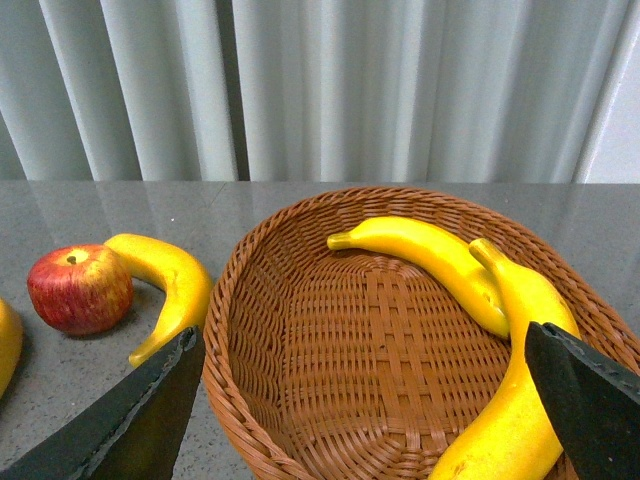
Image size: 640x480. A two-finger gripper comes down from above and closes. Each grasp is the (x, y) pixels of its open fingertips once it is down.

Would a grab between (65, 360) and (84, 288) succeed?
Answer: No

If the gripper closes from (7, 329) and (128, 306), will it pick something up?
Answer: No

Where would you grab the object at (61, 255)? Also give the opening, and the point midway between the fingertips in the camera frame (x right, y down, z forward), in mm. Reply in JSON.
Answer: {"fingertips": [[26, 297], [134, 283]], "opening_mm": 81, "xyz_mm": [-195, 37, 322]}

